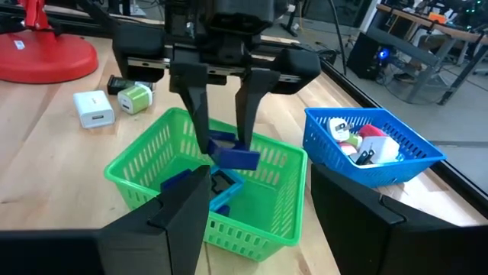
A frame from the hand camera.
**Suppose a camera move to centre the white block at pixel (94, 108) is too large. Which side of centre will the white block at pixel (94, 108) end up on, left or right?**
right

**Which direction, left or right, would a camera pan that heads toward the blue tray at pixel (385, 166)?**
right

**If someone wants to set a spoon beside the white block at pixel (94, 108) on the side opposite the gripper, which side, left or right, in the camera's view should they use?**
left

